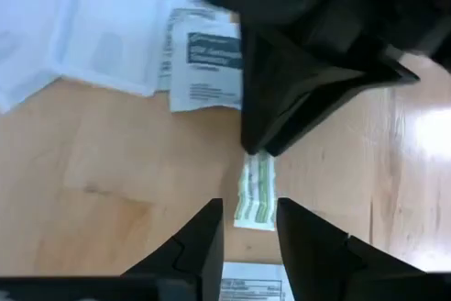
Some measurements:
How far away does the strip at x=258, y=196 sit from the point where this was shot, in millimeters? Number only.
165
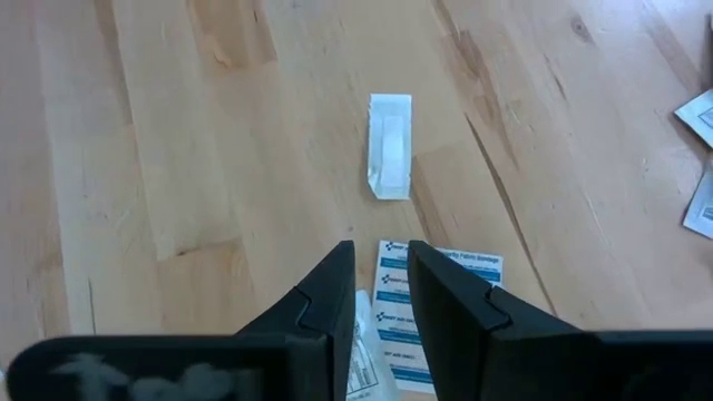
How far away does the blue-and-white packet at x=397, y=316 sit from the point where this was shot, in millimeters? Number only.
169
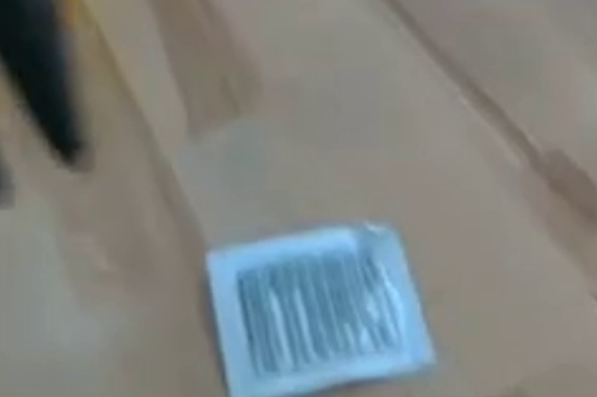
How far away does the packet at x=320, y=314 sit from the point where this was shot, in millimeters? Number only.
233
